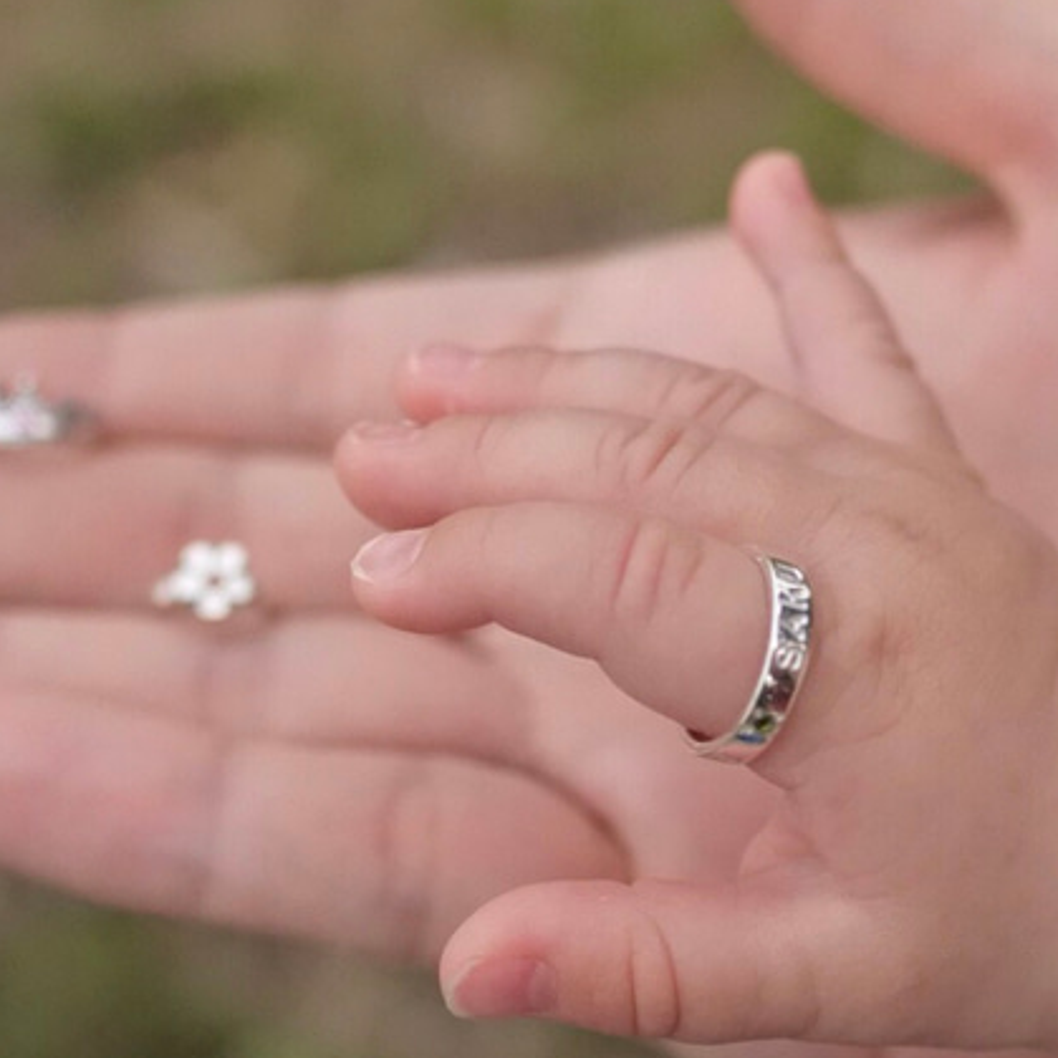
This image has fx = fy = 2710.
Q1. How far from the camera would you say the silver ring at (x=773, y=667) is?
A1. 176 millimeters

